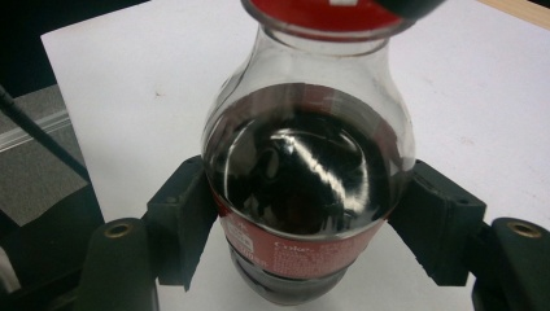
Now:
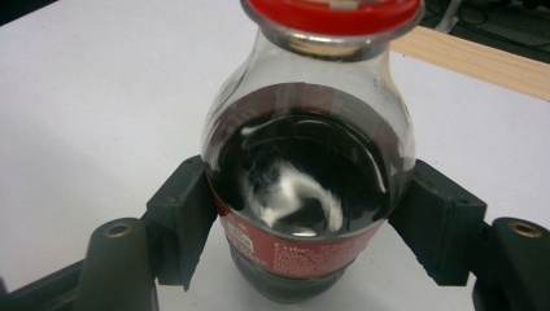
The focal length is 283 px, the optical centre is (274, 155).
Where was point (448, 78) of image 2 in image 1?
out of view
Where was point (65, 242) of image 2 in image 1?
hidden
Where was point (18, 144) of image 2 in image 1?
hidden
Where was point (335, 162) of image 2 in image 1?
moved
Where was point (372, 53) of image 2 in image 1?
on the gripper
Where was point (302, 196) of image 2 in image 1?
moved
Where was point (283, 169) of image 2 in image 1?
moved
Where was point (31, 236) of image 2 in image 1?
hidden
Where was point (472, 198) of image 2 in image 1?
on the gripper
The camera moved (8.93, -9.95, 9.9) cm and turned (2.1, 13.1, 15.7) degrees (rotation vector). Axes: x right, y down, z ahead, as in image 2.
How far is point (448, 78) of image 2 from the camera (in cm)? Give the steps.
In image 1: out of view, so can't triangulate
Estimated depth: about 25.9 cm
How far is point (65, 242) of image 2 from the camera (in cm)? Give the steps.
In image 1: hidden, so can't triangulate
Estimated depth: about 17.2 cm
